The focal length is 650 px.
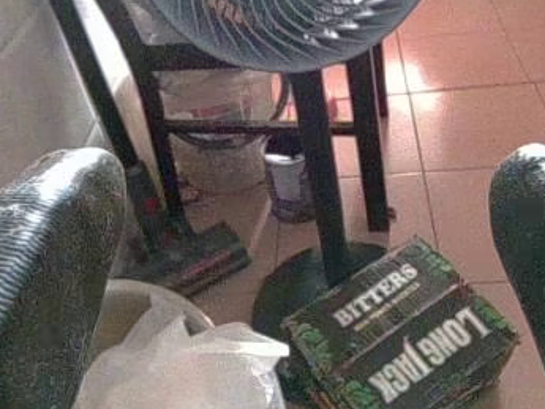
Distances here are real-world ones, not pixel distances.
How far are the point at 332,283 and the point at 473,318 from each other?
207 mm

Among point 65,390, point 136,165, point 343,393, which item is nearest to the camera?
point 65,390

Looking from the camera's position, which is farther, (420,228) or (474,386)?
(420,228)

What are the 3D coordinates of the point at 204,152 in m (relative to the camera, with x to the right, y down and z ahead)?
(-0.120, -0.093, 1.133)

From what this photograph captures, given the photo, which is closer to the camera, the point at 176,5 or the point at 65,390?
the point at 65,390

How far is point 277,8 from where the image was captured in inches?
18.99

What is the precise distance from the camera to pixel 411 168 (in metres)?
1.21

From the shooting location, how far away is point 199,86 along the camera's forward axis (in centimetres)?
100.3

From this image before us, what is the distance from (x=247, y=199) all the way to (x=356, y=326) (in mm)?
438

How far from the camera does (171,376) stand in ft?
1.56

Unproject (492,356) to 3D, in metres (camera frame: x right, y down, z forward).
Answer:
(0.262, 0.180, 0.786)

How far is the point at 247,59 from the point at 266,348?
22.0 cm

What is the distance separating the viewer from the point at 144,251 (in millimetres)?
1073

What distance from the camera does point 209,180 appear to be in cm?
118.3

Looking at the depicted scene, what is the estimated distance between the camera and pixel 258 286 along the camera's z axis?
106.8 cm

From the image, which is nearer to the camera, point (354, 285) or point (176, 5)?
point (176, 5)

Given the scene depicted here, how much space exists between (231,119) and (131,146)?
0.546ft

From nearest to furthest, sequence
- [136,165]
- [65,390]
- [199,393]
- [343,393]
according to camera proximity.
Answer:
1. [65,390]
2. [199,393]
3. [343,393]
4. [136,165]

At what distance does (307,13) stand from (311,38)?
0.02 metres

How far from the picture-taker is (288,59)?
1.640ft

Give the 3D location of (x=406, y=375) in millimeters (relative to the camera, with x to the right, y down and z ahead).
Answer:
(158, 200, 778)

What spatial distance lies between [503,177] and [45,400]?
7.1 centimetres

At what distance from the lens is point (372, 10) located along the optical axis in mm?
487
